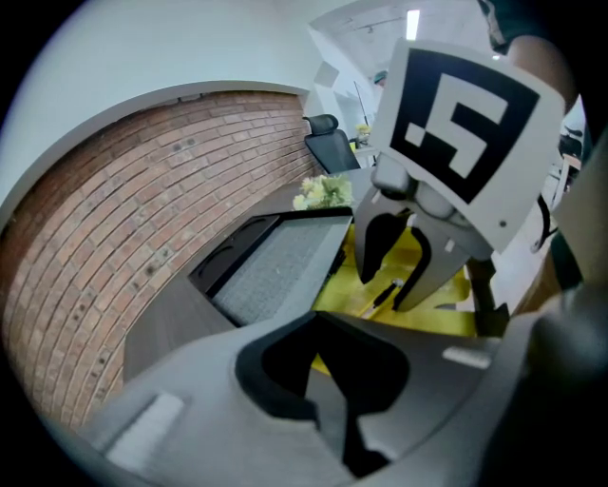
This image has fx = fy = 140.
| camera-nearest of the spot at (342, 152) and the spot at (432, 318) | the spot at (432, 318) |
| farther of the spot at (406, 173) and the spot at (385, 280) | the spot at (385, 280) |
| 3D dist the spot at (344, 168) to the spot at (351, 308) | 43.0 in |
| deeper object, the spot at (351, 308) vs the spot at (344, 168) | the spot at (344, 168) |
| d(the spot at (406, 173), the spot at (254, 239)) | 9.5 in |
| the spot at (254, 239) observed depth | 9.9 in |
| straight-line distance the spot at (432, 318) to the spot at (342, 152) | 48.1 in |
